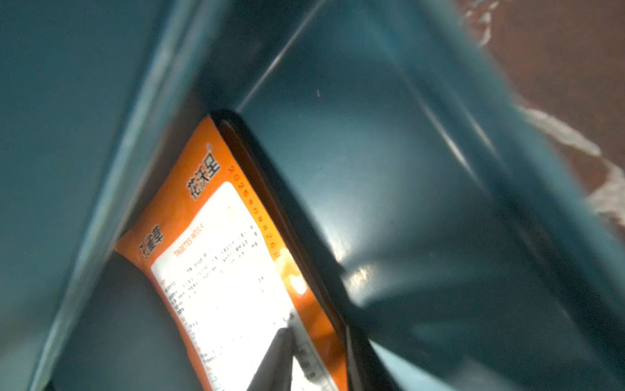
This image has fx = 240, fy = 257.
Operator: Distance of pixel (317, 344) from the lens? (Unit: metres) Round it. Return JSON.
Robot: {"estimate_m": 0.10}
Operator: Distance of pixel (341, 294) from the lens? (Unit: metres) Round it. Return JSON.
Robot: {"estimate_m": 0.10}
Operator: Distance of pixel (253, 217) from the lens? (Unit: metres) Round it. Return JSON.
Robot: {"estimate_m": 0.11}
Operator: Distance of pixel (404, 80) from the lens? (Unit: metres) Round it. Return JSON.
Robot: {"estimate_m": 0.08}
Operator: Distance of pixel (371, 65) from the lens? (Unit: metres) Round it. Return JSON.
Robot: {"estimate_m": 0.09}
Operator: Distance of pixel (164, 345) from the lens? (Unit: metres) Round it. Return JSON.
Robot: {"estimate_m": 0.13}
